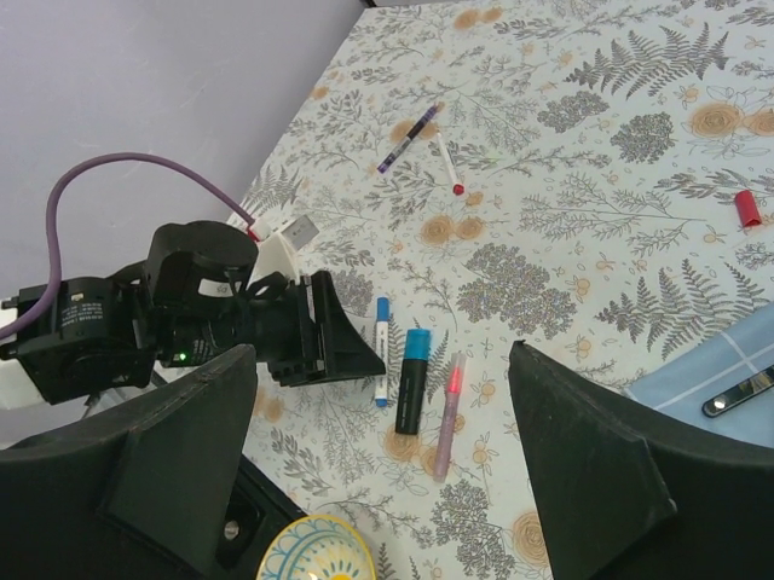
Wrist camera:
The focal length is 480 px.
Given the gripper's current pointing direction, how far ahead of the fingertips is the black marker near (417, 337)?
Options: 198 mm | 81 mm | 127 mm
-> 198 mm
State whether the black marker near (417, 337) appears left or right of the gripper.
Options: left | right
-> right
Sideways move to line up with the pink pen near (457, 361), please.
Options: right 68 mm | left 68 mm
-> right 68 mm
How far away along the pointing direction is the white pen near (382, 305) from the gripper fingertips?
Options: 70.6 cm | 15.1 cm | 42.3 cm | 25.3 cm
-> 25.3 cm
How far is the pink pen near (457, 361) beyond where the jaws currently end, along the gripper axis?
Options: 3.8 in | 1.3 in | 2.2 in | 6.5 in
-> 6.5 in
